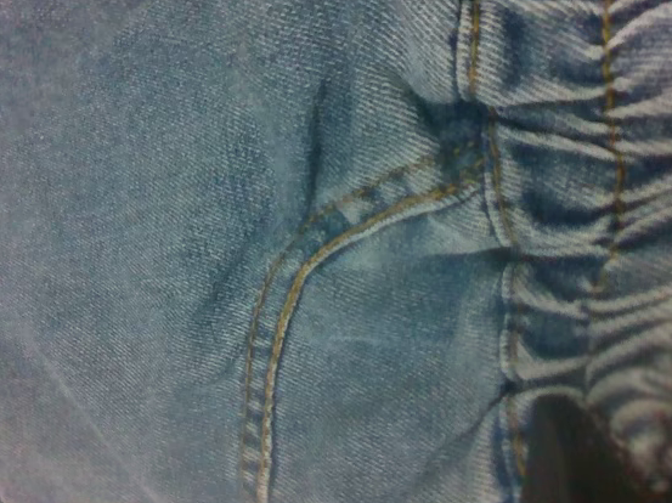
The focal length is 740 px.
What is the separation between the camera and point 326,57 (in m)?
0.15

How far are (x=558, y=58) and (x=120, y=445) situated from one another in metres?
0.15

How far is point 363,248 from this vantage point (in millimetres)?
155

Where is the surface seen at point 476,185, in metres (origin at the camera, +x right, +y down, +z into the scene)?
(0.026, -0.012, 0.136)

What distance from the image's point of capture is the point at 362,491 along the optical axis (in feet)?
0.53

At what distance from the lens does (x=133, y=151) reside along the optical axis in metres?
0.19

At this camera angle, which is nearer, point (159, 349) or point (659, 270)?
point (659, 270)

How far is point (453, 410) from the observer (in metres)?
0.15

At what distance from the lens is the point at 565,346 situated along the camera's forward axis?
5.34 inches

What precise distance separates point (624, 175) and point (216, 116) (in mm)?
91

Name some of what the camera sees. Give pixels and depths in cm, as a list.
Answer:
- waistband [615,133]: 12.5 cm

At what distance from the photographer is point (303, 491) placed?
17.3 centimetres

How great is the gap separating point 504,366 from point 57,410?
5.52 inches

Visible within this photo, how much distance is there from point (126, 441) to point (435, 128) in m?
0.12

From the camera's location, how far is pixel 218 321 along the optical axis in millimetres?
180

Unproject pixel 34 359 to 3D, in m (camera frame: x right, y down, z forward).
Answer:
(-0.091, 0.032, 0.222)

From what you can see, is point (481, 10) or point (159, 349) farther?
point (159, 349)
